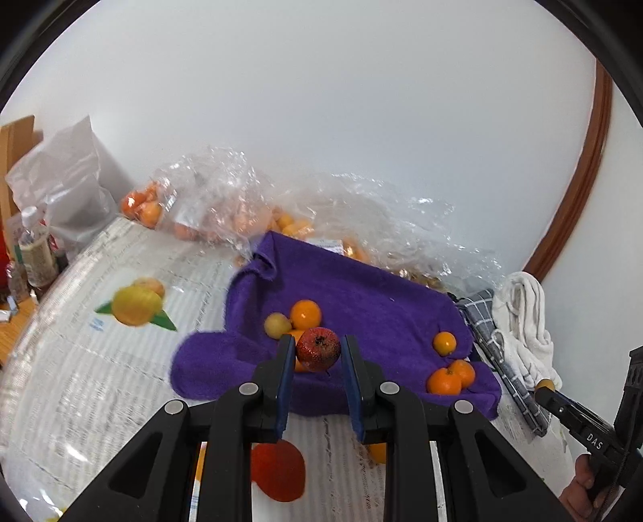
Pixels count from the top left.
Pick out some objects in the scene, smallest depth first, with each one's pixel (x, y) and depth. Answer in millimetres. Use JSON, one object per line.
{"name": "orange fruit", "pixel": [377, 451], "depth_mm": 162}
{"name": "yellow-green round fruit", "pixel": [132, 305], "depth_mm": 189}
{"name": "yellow-green round fruit", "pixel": [153, 284], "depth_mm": 219}
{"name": "yellow-green round fruit", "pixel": [276, 325], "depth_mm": 222}
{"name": "orange fruit", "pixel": [443, 381], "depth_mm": 229}
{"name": "orange fruit", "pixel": [305, 315], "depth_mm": 241}
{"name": "orange fruit", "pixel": [465, 371], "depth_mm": 260}
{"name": "orange fruit", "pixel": [130, 204], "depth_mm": 262}
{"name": "orange fruit", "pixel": [149, 213], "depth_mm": 268}
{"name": "orange fruit", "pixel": [445, 343], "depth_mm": 300}
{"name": "purple towel", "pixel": [394, 321], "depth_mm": 332}
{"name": "orange fruit", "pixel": [285, 220], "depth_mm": 341}
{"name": "dark checkered cloth", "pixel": [476, 309], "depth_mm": 403}

